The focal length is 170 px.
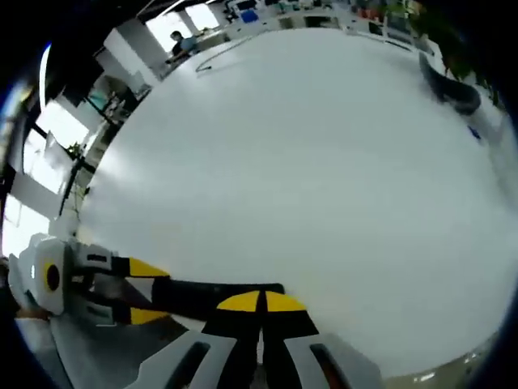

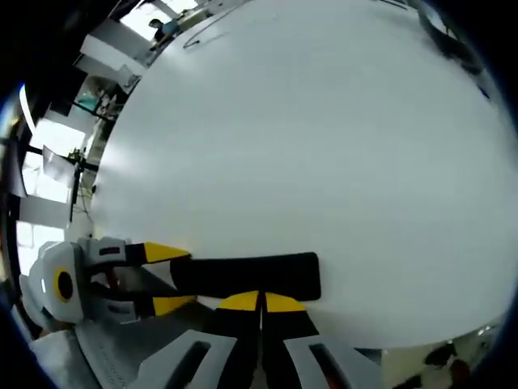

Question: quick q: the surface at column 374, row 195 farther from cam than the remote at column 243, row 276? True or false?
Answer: false

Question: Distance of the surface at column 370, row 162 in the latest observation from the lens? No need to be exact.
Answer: approx. 0.12 m

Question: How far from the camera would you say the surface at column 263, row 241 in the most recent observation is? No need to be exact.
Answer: approx. 0.14 m

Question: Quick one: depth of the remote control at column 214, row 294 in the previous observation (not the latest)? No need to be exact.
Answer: approx. 0.13 m

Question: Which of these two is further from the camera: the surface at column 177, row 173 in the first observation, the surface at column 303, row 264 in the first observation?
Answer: the surface at column 177, row 173 in the first observation

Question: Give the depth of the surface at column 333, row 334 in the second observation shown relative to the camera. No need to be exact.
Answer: approx. 0.11 m

